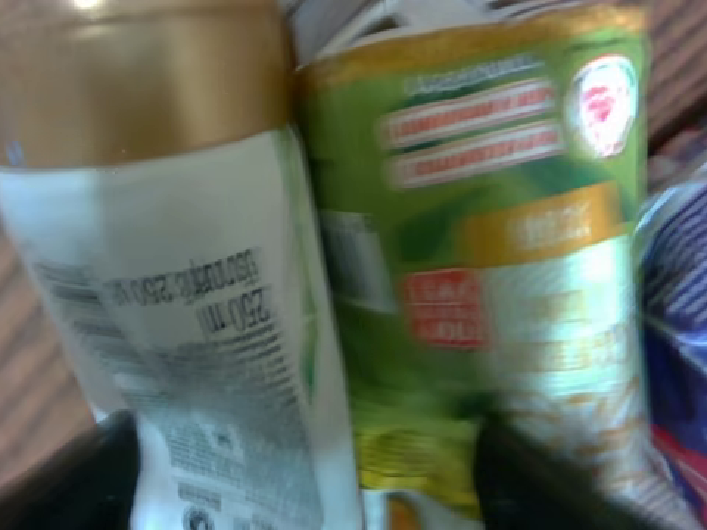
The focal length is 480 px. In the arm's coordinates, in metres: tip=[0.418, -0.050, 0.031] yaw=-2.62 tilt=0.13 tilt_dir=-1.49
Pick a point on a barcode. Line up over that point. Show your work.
Barcode: pixel (360, 234)
Going straight down, the gripper lands at: (297, 351)
Offset right in the picture ≈ 0.009 m
Offset up in the picture ≈ 0.042 m
Picture right, in the arm's axes = (cos(yaw), sin(yaw)) = (cos(-2.62), sin(-2.62)) = (-0.867, -0.498)
Picture up, in the arm's axes = (-sin(yaw), cos(yaw)) = (0.498, -0.867)
Move = offset right · picture right + offset up · picture up = 0.009 · (-0.867, -0.498) + 0.042 · (0.498, -0.867) = (0.013, -0.041) m
Target = tip + move = (0.418, -0.050) + (0.013, -0.041) = (0.431, -0.091) m
Length of the move = √(0.013² + (-0.041)²) = 0.043 m
Already lined up (within 0.02 m)? 0.043 ≥ 0.02, so no
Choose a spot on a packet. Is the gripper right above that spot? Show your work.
Packet: pixel (475, 130)
Going straight down, the gripper lands at: (297, 351)
Offset right in the picture ≈ 0.024 m
Offset up in the picture ≈ 0.059 m
Picture right, in the arm's axes = (cos(yaw), sin(yaw)) = (cos(-2.62), sin(-2.62)) = (-0.867, -0.498)
Picture up, in the arm's axes = (-sin(yaw), cos(yaw)) = (0.498, -0.867)
Move = offset right · picture right + offset up · picture up = 0.024 · (-0.867, -0.498) + 0.059 · (0.498, -0.867) = (0.009, -0.063) m
Target = tip + move = (0.418, -0.050) + (0.009, -0.063) = (0.427, -0.113) m
Length of the move = √(0.009² + (-0.063)²) = 0.064 m
Lined up (within 0.02 m)? 0.064 ≥ 0.02, so no
